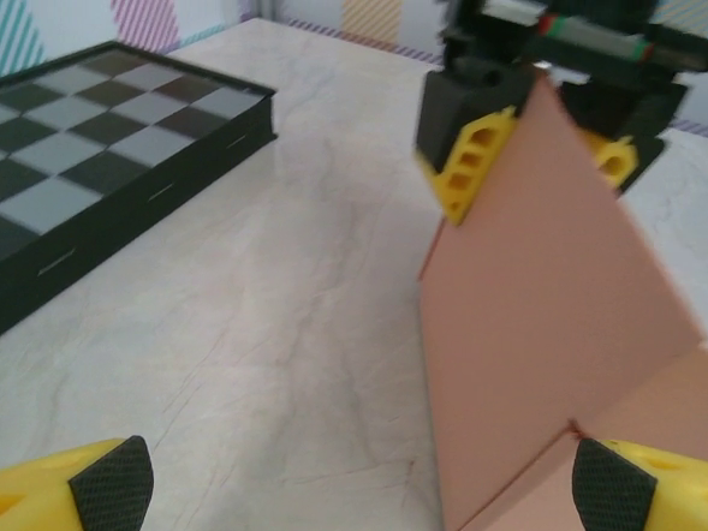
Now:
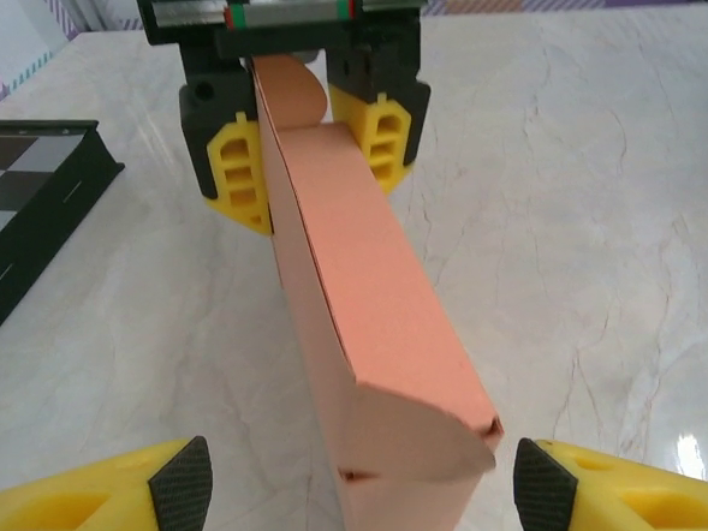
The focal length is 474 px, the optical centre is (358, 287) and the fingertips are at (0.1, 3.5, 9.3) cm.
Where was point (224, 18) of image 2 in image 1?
[536, 23]
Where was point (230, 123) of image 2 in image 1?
[496, 113]
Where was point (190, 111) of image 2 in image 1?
[467, 91]
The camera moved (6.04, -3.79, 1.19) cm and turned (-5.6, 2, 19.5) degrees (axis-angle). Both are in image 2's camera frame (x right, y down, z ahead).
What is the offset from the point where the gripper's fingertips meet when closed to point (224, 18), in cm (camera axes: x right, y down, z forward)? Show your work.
In image 1: (536, 23)
Lens distortion: small
With the camera's turn undone = (536, 23) rotated by (5.6, -2, -19.5) degrees = (417, -83)
Parallax in x = 417 - 224 = 193 px
Pixels from centre = 417 - 358 = 59 px
Depth = (focal length × move right - pixels from centre × move ahead) / parallax = (474 × 6.04 - 59 × 1.19) / 193 = (2862.96 - 70.21) / 193 = 2792.75 / 193 = 14.5 cm
Right of the camera = (x - centre x) × depth / focal length = (224 - 358) × 14.5 / 474 = -4.1 cm
Down from the camera = (y - centre y) × depth / focal length = (18 - 287) × 14.5 / 474 = -8.2 cm
From the fingertips = (right, down, depth) - fingertips = (-4.1, -8.2, 14.5) - (0.1, 3.5, 9.3) = (-4.2, -11.7, 5.2) cm
Between the fingers? no
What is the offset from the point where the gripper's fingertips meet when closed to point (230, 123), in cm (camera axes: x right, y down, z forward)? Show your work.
In image 1: (496, 113)
Lens distortion: small
With the camera's turn undone = (496, 113) rotated by (5.6, -2, -19.5) degrees = (408, 25)
Parallax in x = 408 - 230 = 178 px
Pixels from centre = 408 - 358 = 50 px
Depth = (focal length × move right - pixels from centre × move ahead) / parallax = (474 × 6.04 - 50 × 1.19) / 178 = (2862.96 - 59.5) / 178 = 2803.46 / 178 = 15.7 cm
Right of the camera = (x - centre x) × depth / focal length = (230 - 358) × 15.7 / 474 = -4.2 cm
Down from the camera = (y - centre y) × depth / focal length = (123 - 287) × 15.7 / 474 = -5.4 cm
From the fingertips = (right, down, depth) - fingertips = (-4.2, -5.4, 15.7) - (0.1, 3.5, 9.3) = (-4.3, -8.9, 6.4) cm
Between the fingers? no
